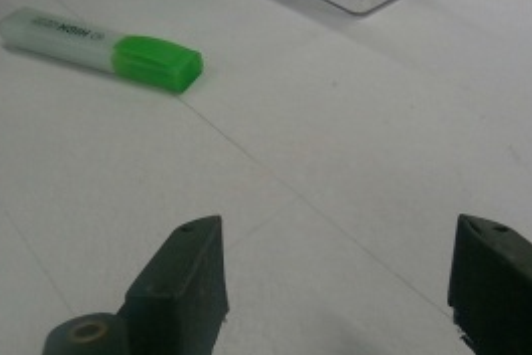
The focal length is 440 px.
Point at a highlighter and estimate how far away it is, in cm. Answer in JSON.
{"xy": [99, 49], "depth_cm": 22.4}
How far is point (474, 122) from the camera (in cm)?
20.8
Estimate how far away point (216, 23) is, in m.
0.261
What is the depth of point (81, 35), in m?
0.230
